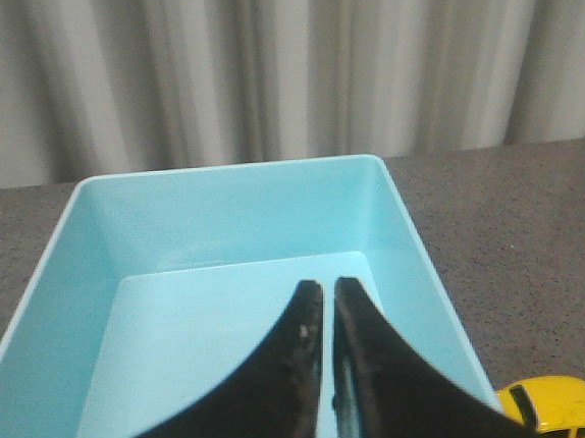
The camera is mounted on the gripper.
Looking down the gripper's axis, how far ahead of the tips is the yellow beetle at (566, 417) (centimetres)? 13.6
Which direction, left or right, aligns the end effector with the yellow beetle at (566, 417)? right
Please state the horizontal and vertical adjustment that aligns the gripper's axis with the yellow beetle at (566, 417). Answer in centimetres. 14.4 to the right and 15.5 down
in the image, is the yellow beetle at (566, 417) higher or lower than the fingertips lower
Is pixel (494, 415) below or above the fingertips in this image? below
